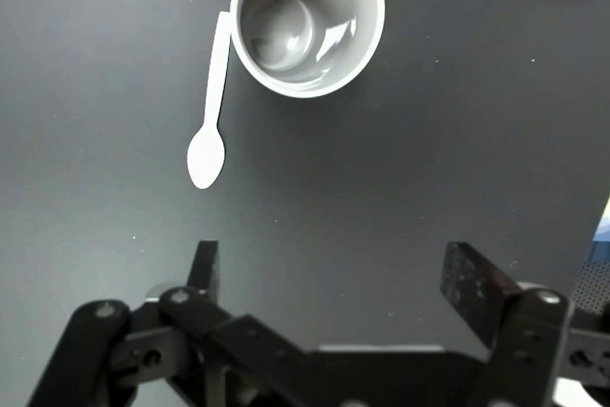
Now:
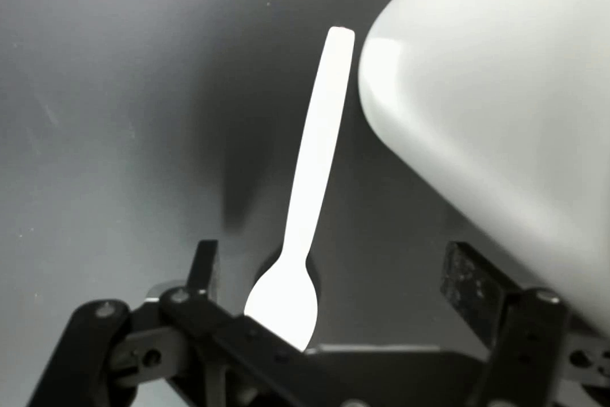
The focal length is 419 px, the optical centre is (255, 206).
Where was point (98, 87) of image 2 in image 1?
[112, 40]
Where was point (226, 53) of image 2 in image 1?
[173, 24]
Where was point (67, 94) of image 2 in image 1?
[97, 44]
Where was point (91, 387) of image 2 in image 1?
on the gripper
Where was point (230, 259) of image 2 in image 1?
[180, 129]
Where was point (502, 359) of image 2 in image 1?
on the gripper
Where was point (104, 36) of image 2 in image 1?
[115, 16]
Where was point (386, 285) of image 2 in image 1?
[259, 143]
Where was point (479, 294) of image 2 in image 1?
on the gripper
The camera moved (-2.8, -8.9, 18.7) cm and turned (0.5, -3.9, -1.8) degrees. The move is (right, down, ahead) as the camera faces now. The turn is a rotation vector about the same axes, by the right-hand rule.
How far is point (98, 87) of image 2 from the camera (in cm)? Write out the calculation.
In image 1: (112, 40)
Lens distortion: small
With the camera's turn undone = (112, 40) rotated by (-0.5, 3.9, 1.8) degrees = (149, 44)
Shift in x = 149 - 98 = 51 px
Pixels from centre = 149 - 255 = -106 px
Depth = (focal length * move right - pixels from centre * move ahead) / shift = (419 * (-2.8) - (-106) * 18.7) / 51 = (-1173.2 - (-1982.2)) / 51 = 809 / 51 = 15.9 cm
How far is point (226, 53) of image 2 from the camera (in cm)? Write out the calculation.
In image 1: (173, 24)
Lens distortion: small
With the camera's turn undone = (173, 24) rotated by (-0.5, 3.9, 1.8) degrees = (208, 28)
Shift in y = 28 - 53 = -25 px
Pixels from centre = 28 - 206 = -178 px
Depth = (focal length * move down - pixels from centre * move ahead) / shift = (419 * (-8.9) - (-178) * 18.7) / (-25) = (-3729.1 - (-3328.6)) / (-25) = -400.5 / (-25) = 16.0 cm
